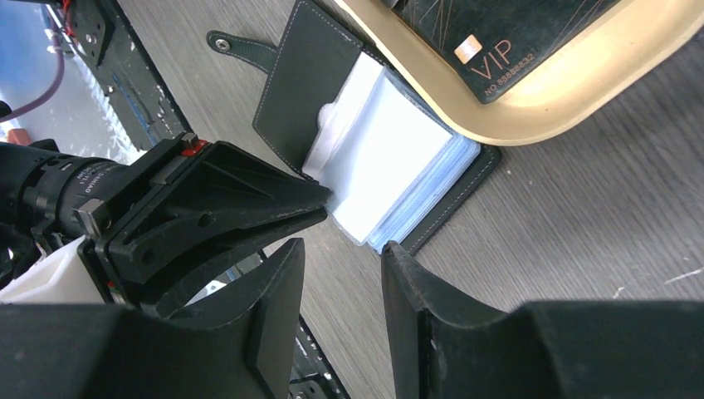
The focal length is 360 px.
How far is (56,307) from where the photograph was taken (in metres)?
0.03

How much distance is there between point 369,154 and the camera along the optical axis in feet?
0.73

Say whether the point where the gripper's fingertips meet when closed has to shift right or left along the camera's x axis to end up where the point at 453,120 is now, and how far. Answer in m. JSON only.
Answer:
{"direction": "right", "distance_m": 0.048}

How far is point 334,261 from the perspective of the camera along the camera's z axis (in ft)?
0.93

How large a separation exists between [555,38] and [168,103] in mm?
338

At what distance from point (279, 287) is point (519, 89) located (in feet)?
0.47

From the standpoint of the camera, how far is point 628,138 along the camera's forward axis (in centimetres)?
15.3

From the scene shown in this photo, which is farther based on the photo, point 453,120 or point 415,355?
point 453,120

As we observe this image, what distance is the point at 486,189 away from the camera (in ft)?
0.64

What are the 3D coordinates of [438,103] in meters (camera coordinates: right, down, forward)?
(0.039, -0.043, 0.155)

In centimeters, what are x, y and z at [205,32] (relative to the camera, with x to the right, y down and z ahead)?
(-11.6, -14.1, 29.2)

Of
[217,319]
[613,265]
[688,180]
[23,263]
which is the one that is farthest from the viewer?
[23,263]

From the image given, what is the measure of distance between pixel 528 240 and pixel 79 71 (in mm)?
538

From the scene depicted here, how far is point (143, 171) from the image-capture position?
0.614ft

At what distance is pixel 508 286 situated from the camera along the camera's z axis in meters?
0.20

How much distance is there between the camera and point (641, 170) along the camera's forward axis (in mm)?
153

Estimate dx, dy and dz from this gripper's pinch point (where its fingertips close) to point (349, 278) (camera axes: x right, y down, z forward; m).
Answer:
(0.005, 0.040, 0.130)

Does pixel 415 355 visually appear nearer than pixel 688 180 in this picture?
Yes

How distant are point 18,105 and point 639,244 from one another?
0.89 m

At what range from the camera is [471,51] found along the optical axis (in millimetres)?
168

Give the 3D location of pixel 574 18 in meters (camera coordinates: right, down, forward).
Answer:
(0.091, -0.074, 0.142)

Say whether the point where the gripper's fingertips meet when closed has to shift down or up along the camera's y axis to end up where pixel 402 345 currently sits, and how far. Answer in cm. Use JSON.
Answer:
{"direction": "down", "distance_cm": 1.8}

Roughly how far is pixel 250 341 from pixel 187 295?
0.15 m

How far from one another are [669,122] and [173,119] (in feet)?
1.24

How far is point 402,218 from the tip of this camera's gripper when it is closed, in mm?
84

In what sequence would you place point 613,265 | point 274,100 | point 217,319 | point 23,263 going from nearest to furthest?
point 217,319
point 613,265
point 23,263
point 274,100

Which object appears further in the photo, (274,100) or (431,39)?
(274,100)
